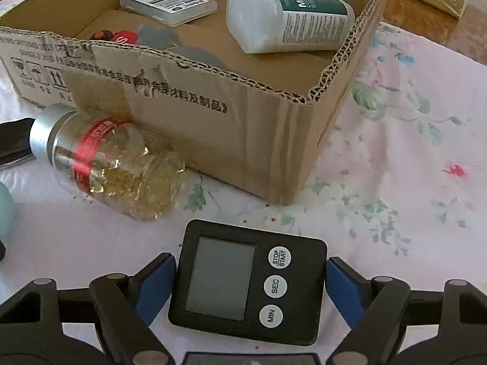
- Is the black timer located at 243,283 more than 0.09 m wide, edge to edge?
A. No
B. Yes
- A
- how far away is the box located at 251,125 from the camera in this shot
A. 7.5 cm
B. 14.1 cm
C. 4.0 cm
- B
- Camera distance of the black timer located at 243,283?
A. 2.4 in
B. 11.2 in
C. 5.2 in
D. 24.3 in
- C
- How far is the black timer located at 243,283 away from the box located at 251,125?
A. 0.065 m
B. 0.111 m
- A
